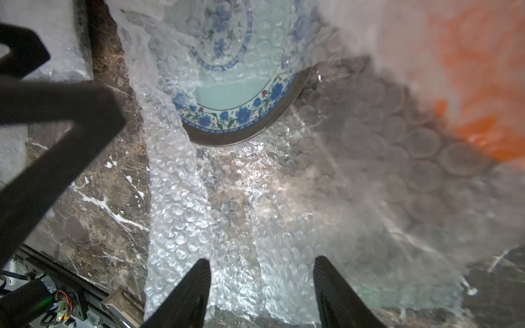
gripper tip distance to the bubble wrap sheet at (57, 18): 253 millimetres.
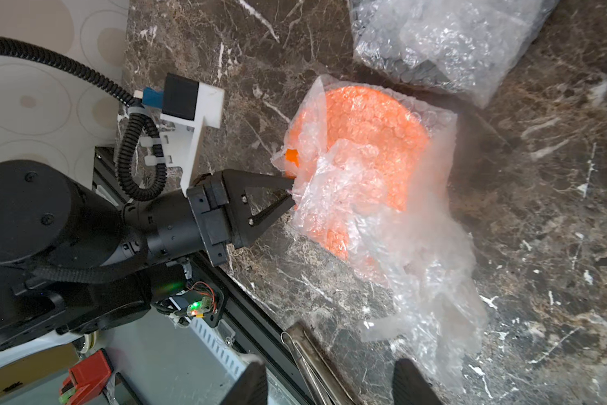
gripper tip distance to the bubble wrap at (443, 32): 215 millimetres.
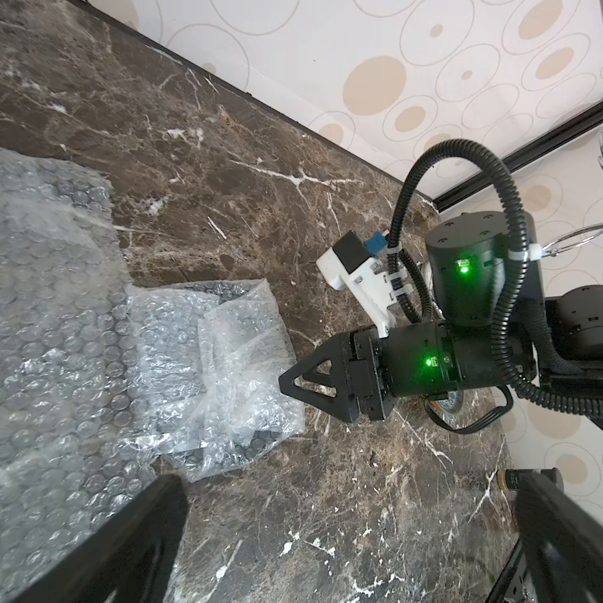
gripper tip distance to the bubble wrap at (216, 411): 201 millimetres.
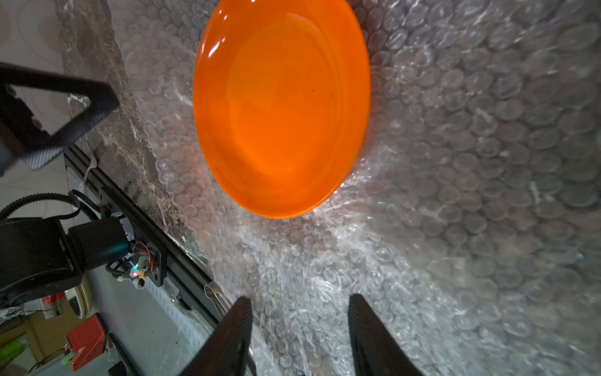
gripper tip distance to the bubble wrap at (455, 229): 94 millimetres.
